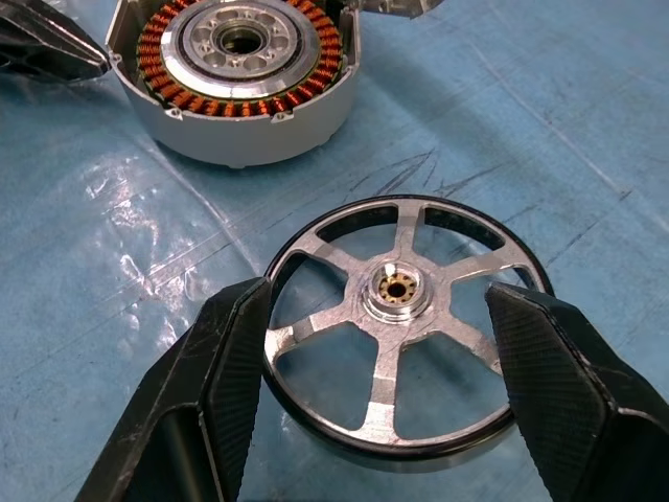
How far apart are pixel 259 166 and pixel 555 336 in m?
0.12

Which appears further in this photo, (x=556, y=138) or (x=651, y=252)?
(x=556, y=138)

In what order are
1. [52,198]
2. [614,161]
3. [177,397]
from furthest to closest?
1. [614,161]
2. [52,198]
3. [177,397]

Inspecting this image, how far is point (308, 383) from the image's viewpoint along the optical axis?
0.13m

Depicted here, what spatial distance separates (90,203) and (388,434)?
0.13 metres

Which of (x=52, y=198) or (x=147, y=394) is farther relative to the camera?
(x=52, y=198)

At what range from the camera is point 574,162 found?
0.17 m

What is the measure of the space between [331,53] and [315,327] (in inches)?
4.19

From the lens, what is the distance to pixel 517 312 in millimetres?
87

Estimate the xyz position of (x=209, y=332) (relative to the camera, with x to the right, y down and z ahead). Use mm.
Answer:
(-21, 14, 73)

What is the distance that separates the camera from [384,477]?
11.4 cm

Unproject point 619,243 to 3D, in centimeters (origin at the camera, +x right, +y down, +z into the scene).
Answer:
(11.0, -0.4, 15.6)

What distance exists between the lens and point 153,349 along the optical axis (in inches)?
5.09

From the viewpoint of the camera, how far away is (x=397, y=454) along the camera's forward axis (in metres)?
0.10

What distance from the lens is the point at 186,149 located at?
0.500 ft

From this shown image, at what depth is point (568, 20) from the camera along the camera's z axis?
0.22m

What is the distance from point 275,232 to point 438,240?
0.196 feet

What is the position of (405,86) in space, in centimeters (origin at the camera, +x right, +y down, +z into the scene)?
(3.5, -7.8, 19.1)

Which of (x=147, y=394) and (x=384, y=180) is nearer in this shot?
(x=147, y=394)

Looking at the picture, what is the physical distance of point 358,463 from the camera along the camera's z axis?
102 millimetres

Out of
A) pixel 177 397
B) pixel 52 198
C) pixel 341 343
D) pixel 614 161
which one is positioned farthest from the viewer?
pixel 614 161

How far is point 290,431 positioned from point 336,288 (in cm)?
4.8

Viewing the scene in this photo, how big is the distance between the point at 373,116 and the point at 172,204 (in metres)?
0.09
